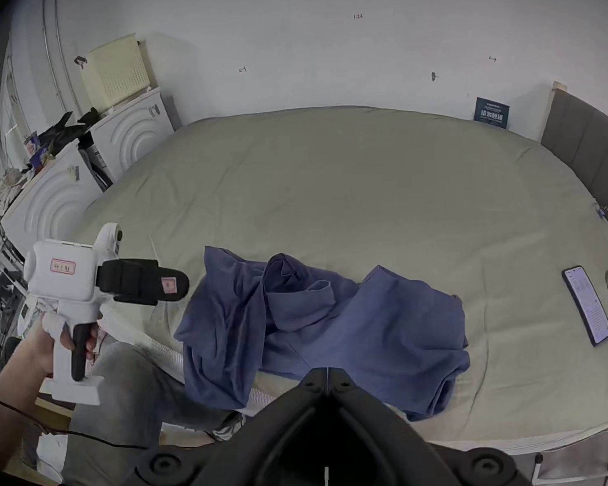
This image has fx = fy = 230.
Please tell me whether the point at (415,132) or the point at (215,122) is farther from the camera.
Comparing the point at (415,132) with the point at (215,122), the object at greater depth is the point at (215,122).
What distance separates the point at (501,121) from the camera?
The point at (501,121) is at a depth of 75.7 cm.
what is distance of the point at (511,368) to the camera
In this image, the depth of the point at (511,368) is roughly 19.2 cm.
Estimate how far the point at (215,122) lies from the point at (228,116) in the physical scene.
The distance of the point at (228,116) from the point at (215,122) is about 17.9 cm.
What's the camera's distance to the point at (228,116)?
The point at (228,116) appears at a camera distance of 130.0 cm.
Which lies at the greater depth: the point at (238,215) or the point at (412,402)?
Of the point at (238,215) and the point at (412,402), the more distant from the viewpoint is the point at (238,215).
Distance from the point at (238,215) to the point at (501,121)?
The Euclidean distance from the point at (501,121) to the point at (238,215) measures 123.0 cm.
